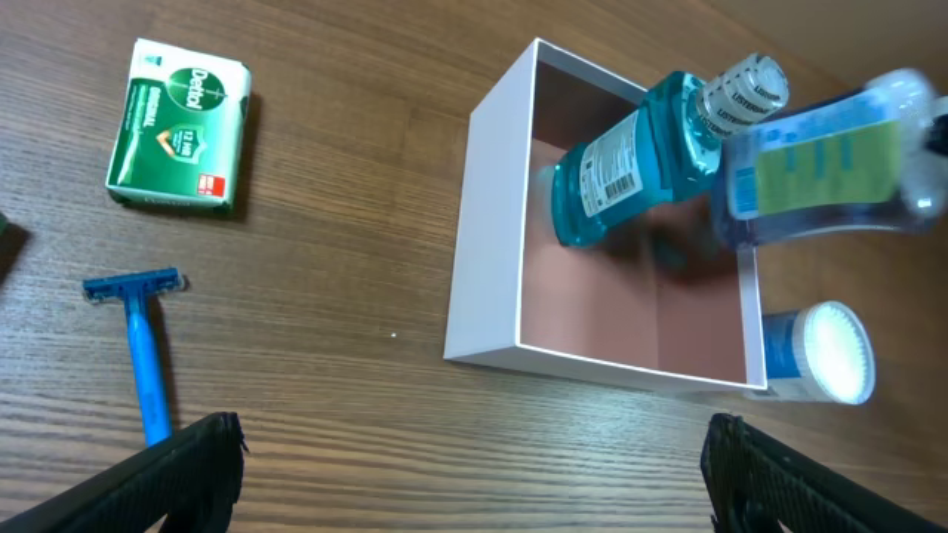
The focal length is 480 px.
<question>In the gripper frame, what is the left/right and up/down move toward the green box at 175,154 (centimetres)? A rough figure will do.</question>
<answer>Approximately 15 cm to the left and 2 cm up.</answer>
<question>Going 7 cm along the direction the fingers point: short of the blue razor at 129,287 still? True or false?</question>
<answer>True.</answer>
<question>Compared with the jaws, is the blue razor at 129,287 on the left or the right?</question>
<answer>Easy: left.</answer>
<question>Depth to the green box at 175,154, please. (in centimetres) A rough figure will do.</question>
<answer>25 cm or so.</answer>
